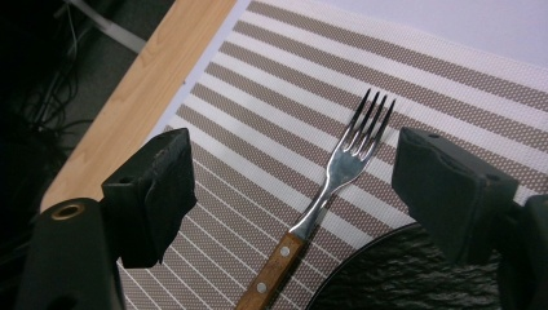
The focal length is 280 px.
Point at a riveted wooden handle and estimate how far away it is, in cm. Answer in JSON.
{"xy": [261, 289], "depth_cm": 17.4}
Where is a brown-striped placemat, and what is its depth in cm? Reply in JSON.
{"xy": [306, 53], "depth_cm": 22.1}
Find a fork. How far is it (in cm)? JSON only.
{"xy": [357, 147], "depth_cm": 18.8}
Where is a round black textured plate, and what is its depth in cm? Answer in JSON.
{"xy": [396, 275], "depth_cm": 14.7}
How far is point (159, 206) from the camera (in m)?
0.079
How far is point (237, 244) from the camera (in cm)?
19.6
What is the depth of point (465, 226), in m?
0.072
